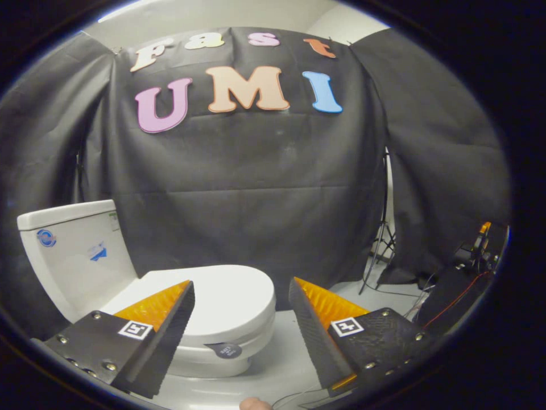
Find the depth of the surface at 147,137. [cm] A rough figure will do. 68 cm
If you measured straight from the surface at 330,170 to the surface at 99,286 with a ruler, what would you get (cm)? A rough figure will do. 100 cm
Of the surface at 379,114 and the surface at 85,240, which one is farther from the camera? The surface at 379,114
